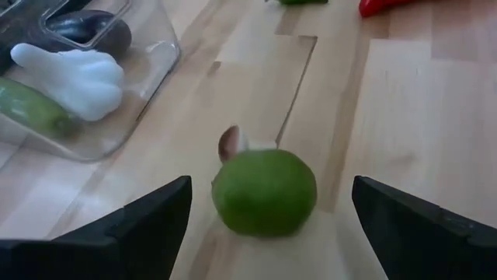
**Question:** To reach the knobbly white garlic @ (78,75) from the image centre, should the gripper move towards or away from the image's right edge?
**Answer:** Away from.

**Question:** Which side of the round green fruit @ (265,193), right or left from the camera's view, can a gripper come in from sideways with no risk of bumping the knobbly white garlic?
**Answer:** Right.

**Question:** Reading the picture as a north-up map, is the knobbly white garlic further south than the round green fruit @ (265,193)?
**Answer:** No.

**Question:** Using a camera frame where z increases straight out from the lens, is the z value of the round green fruit @ (265,193) larger than that of the green pepper @ (26,106)?
**Answer:** No.

**Question:** If the two vertical halves of the frame changed places, would the green pepper @ (26,106) be found to the left of the centre line?
**Answer:** No.

**Question:** A cursor meant for the green pepper @ (26,106) was placed on the round green fruit @ (265,193) by mistake. Which direction, as seen in this photo, corrects it: left or right?
**Answer:** Left.

